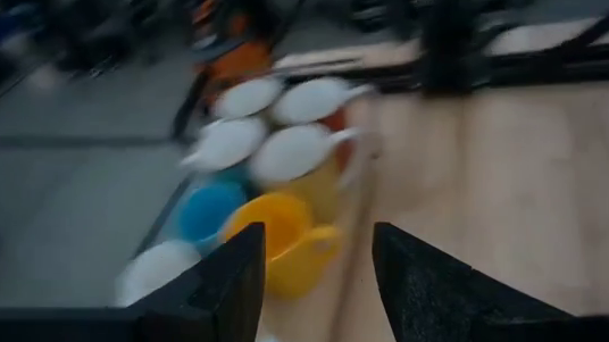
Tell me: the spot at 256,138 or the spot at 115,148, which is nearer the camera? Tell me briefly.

The spot at 256,138, by the look of it.

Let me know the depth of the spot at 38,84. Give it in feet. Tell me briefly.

The camera is 13.1ft from the spot at 38,84.

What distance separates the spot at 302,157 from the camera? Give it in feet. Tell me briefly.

Around 1.4ft.

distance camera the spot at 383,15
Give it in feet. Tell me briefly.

The depth is 1.6ft.

